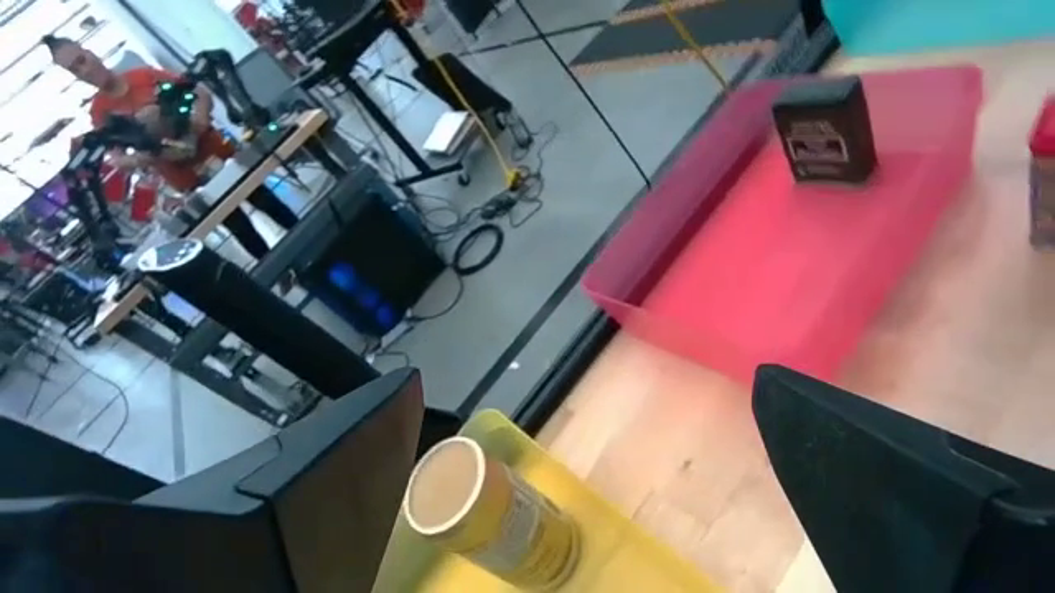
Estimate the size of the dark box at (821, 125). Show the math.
Real size ≈ 8.3 cm
Opposite edges: (814, 83), (833, 184)
Size in the image = √((833 − 814)² + (184 − 83)²) = 103 px
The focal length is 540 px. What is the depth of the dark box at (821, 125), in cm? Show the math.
Distance from the camera = focal length × real size ÷ size in the image = 540 × 8.3 ÷ 103 = 43.5 cm
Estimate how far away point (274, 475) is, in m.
0.06
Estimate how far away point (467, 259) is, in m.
2.54
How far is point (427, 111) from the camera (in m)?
3.63
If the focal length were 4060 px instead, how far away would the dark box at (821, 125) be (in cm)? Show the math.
Distance from the camera = focal length × real size ÷ size in the image = 4060 × 8.3 ÷ 103 = 327.2 cm
